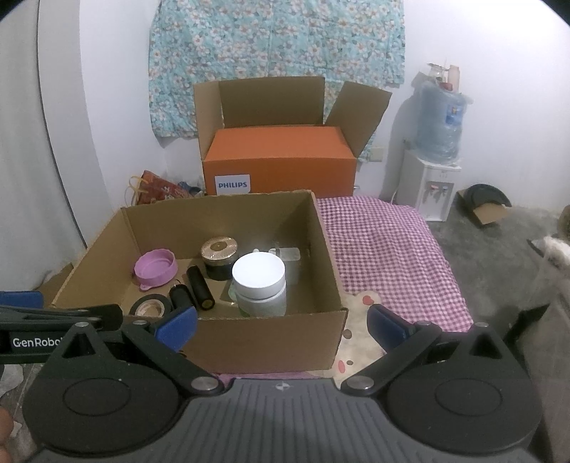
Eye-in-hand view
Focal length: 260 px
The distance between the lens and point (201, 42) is 97.8 cm.
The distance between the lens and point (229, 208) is 36.1 cm.
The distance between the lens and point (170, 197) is 103.4 cm.
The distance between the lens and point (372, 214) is 50.5 cm.
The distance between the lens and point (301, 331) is 20.0 cm.
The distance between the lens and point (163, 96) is 114.2 cm.
